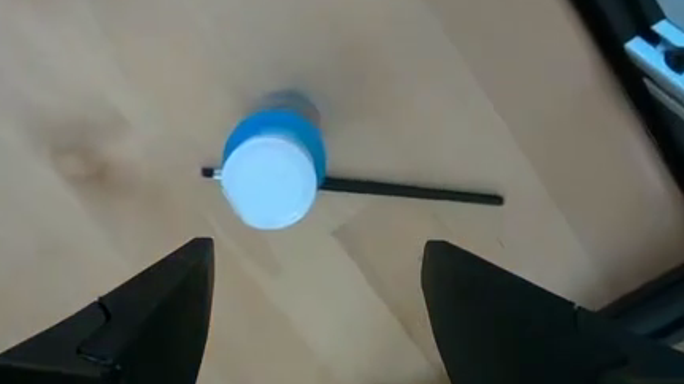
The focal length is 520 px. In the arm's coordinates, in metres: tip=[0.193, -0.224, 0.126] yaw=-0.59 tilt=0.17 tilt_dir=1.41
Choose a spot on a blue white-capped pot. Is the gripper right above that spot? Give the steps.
Blue white-capped pot: at (273, 175)
Spot straight below the gripper: (315, 215)
Offset right in the image: about -0.011 m
Offset up in the image: about 0.012 m
Image right, in the arm's axes = (cos(yaw), sin(yaw)) = (cos(-0.59), sin(-0.59)) = (0.831, -0.556)
Image up, in the arm's axes = (-sin(yaw), cos(yaw)) = (0.556, 0.831)
Move = offset right * image right + offset up * image up = -0.011 * (0.831, -0.556) + 0.012 * (0.556, 0.831) = (-0.002, 0.016) m
New position = tip + move = (0.193, -0.224) + (-0.002, 0.016) = (0.191, -0.208) m
Distance to move = sqrt((-0.002)^2 + 0.016^2) = 0.016 m
Lined up (within 0.02 m)? 0.016 < 0.02, so yes
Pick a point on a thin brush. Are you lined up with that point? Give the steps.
Thin brush: at (408, 192)
Spot straight below the gripper: (315, 215)
Offset right in the image: about 0.044 m
Offset up in the image: about -0.016 m (measured in the arm's xy plane; from this camera angle, the point appears above the landing spot)
Image right, in the arm's axes = (cos(yaw), sin(yaw)) = (cos(-0.59), sin(-0.59)) = (0.831, -0.556)
Image up, in the arm's axes = (-sin(yaw), cos(yaw)) = (0.556, 0.831)
Move = offset right * image right + offset up * image up = 0.044 * (0.831, -0.556) + (-0.016) * (0.556, 0.831) = (0.028, -0.038) m
New position = tip + move = (0.193, -0.224) + (0.028, -0.038) = (0.221, -0.262) m
Distance to move = sqrt(0.028^2 + (-0.038)^2) = 0.047 m
Lined up (within 0.02 m)? 0.047 >= 0.02, so no
